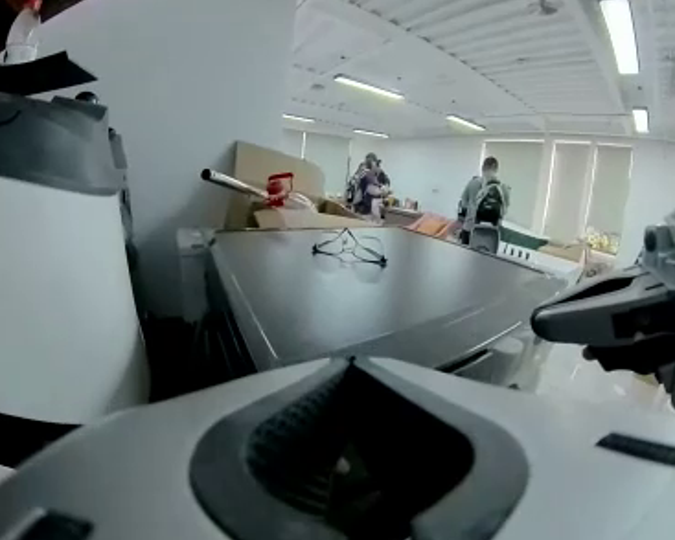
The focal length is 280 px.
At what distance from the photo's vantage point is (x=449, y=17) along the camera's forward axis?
1852 millimetres

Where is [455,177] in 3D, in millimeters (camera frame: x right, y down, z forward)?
(2593, -1996, 5549)

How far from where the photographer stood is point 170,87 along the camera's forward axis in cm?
106.0

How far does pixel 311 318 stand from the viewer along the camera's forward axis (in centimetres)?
29.5

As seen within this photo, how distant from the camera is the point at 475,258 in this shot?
1.916 ft

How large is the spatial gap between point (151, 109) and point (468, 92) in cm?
450.7

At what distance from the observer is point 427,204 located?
582.2 cm

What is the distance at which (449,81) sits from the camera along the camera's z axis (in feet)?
11.012

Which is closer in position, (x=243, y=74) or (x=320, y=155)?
(x=243, y=74)

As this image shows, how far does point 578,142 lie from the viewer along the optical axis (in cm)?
428.8

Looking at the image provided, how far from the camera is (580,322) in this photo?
0.518 ft

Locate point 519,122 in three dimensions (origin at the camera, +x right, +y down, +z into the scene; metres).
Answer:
(3.730, -2.917, 4.490)

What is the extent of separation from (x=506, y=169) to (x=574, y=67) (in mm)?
3415

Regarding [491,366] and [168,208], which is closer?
[491,366]

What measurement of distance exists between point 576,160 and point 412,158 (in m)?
3.644

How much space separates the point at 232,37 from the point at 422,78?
131.30 inches

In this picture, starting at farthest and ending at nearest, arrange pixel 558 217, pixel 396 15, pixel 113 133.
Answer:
pixel 558 217, pixel 396 15, pixel 113 133

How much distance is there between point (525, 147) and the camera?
501.8cm

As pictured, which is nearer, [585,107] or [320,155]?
[585,107]

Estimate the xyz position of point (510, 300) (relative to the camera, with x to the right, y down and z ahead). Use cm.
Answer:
(25.2, 5.1, 37.1)

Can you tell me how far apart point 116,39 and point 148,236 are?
3.225ft

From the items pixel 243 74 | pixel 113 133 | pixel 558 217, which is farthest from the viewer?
pixel 558 217

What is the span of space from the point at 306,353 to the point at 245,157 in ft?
4.591
